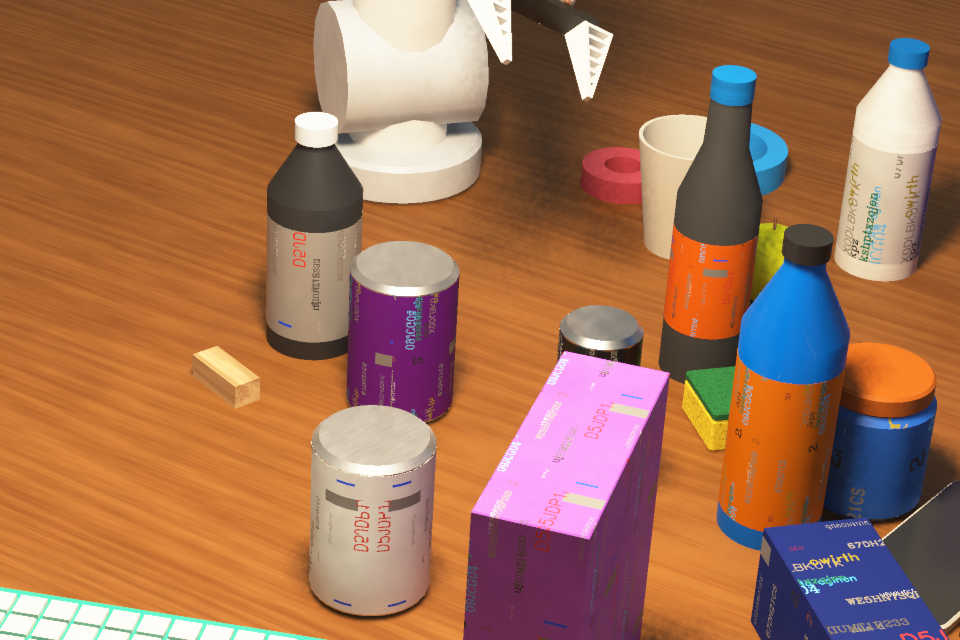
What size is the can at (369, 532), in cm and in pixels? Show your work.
Actual span ≈ 12.7 cm
Edges: (365, 616), (376, 405)
Span in the image = √((376 - 365)² + (616 - 405)²) = 211 px
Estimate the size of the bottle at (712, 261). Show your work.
Actual span ≈ 22.2 cm
Edges: (700, 369), (735, 65)
Span in the image = √((735 - 700)² + (369 - 65)²) = 306 px
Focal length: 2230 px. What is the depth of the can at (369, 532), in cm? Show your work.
Depth = focal length × actual span / span in the image = 2230 × 12.7 / 211 = 134.2 cm
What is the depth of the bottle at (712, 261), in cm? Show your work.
Depth = focal length × actual span / span in the image = 2230 × 22.2 / 306 = 161.8 cm
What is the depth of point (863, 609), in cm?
126.0
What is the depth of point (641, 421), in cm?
118.1
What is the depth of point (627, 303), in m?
1.698
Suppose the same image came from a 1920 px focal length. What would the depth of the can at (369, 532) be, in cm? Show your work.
Depth = focal length × actual span / span in the image = 1920 × 12.7 / 211 = 115.6 cm
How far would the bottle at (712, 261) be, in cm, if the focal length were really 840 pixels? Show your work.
Depth = focal length × actual span / span in the image = 840 × 22.2 / 306 = 60.9 cm
